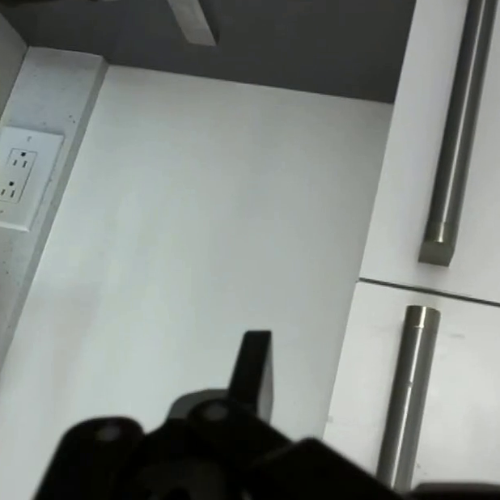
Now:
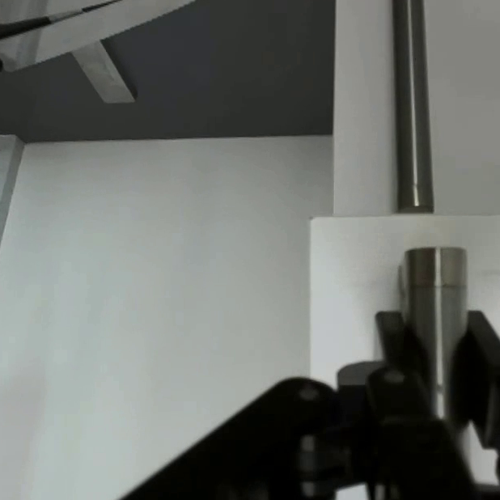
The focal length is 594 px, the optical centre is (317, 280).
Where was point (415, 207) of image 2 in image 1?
[438, 243]
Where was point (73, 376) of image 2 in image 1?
[124, 293]
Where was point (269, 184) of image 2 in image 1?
[330, 144]
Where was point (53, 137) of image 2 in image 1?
[136, 64]
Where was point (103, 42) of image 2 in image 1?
out of view
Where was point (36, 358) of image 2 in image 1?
[95, 270]
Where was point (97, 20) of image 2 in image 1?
out of view
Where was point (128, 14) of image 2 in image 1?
out of view
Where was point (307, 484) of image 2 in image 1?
on the gripper
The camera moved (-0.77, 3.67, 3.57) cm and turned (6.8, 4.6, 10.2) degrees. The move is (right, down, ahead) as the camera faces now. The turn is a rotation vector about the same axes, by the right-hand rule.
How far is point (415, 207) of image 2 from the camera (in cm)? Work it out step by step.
Match in image 1: (438, 243)
Lens distortion: small
Corrected for the turn = (438, 243) rotated by (-6.8, -4.6, -10.2) degrees = (387, 297)
Disparity in y = 297 - 207 = 90 px
Pixels from centre = 297 - 280 = 17 px
Depth = (focal length * move down - pixels from centre * move ahead) / disparity = (594 * 3.67 - 17 * 3.57) / 90 = (2179.98 - 60.69) / 90 = 2119.29 / 90 = 23.5 cm
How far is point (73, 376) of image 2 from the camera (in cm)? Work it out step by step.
Match in image 1: (124, 293)
Lens distortion: small
Corrected for the turn = (124, 293) rotated by (-6.8, -4.6, -10.2) degrees = (79, 405)
Disparity in y = 405 - 376 = 29 px
Pixels from centre = 405 - 280 = 125 px
Depth = (focal length * move down - pixels from centre * move ahead) / disparity = (594 * 3.67 - 125 * 3.57) / 29 = (2179.98 - 446.25) / 29 = 1733.73 / 29 = 59.8 cm
